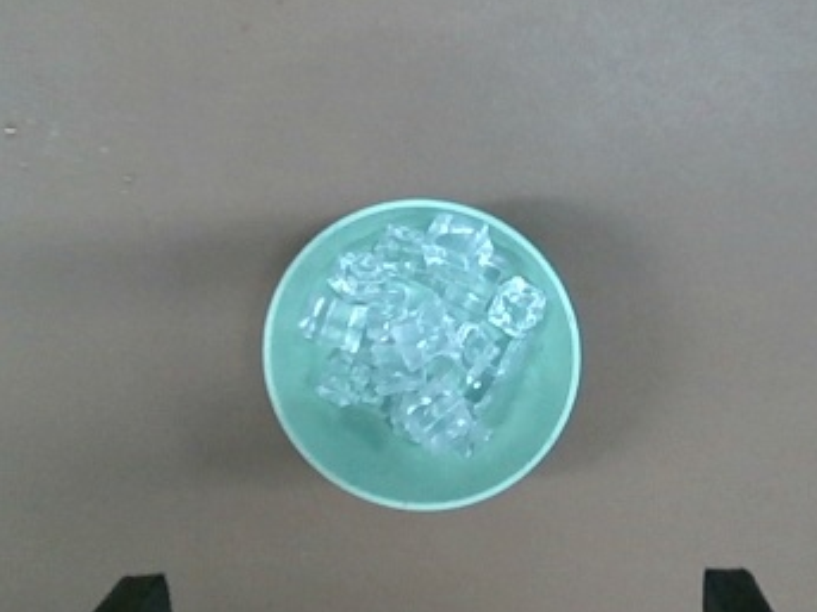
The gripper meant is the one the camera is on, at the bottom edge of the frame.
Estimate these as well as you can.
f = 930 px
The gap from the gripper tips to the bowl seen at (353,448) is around 27 centimeters.
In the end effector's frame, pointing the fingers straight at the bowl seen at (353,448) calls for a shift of 5 centimeters left and 6 centimeters down.
